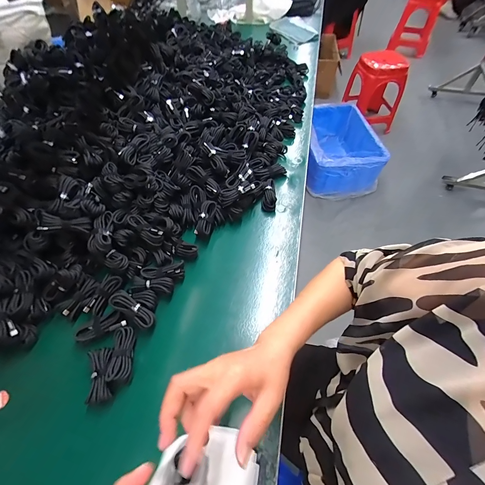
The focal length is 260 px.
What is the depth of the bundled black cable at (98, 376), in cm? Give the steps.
Endpoints: (100, 348), (99, 405)
True size ≈ 8.2 cm
Size in the image = √((100 − 99)² + (405 − 348)²) = 57 px
Depth = focal length × true size / size in the image = 260 × 8.2 / 57 = 37.4 cm
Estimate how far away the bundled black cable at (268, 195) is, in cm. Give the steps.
Endpoints: (272, 179), (267, 212)
True size ≈ 7.5 cm
Size in the image = √((272 − 267)² + (212 − 179)²) = 33 px
Depth = focal length × true size / size in the image = 260 × 7.5 / 33 = 59.1 cm
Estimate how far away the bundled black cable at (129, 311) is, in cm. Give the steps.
Endpoints: (112, 294), (153, 325)
True size ≈ 8.3 cm
Size in the image = √((153 − 112)² + (325 − 294)²) = 51 px
Depth = focal length × true size / size in the image = 260 × 8.3 / 51 = 42.3 cm
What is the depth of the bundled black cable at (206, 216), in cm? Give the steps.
Endpoints: (211, 200), (201, 237)
True size ≈ 7.6 cm
Size in the image = √((211 − 201)² + (237 − 200)²) = 38 px
Depth = focal length × true size / size in the image = 260 × 7.6 / 38 = 52.0 cm
